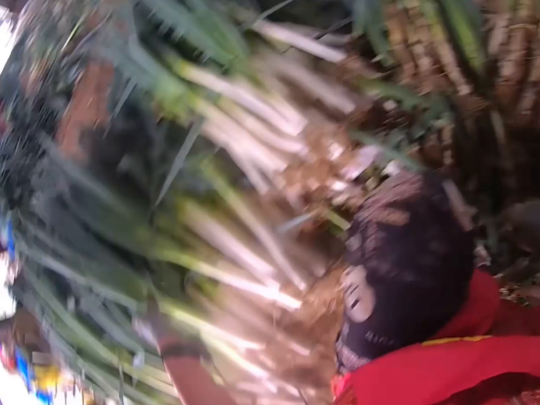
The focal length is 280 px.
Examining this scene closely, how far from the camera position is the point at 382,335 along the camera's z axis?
0.945 ft

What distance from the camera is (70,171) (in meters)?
0.717

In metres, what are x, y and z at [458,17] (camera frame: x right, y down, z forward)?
(0.378, -0.395, 0.379)

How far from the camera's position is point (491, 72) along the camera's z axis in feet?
1.192

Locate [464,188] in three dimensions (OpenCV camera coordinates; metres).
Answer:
(0.415, -0.026, 0.485)

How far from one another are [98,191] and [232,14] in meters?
0.590

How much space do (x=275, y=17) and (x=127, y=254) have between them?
0.776 metres

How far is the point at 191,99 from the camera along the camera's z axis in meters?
0.639

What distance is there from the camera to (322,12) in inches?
25.64

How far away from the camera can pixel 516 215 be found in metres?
0.308

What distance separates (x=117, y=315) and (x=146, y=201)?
0.323 metres

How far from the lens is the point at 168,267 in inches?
25.94

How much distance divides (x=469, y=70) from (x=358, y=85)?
0.888 feet

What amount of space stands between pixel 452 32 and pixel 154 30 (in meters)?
0.749

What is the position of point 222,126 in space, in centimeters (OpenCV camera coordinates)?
(-12.4, -18.8, 67.5)

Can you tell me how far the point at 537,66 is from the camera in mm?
265

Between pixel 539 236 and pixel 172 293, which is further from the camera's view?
pixel 172 293

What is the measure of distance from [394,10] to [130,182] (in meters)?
0.807

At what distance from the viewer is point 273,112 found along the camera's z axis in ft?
1.931
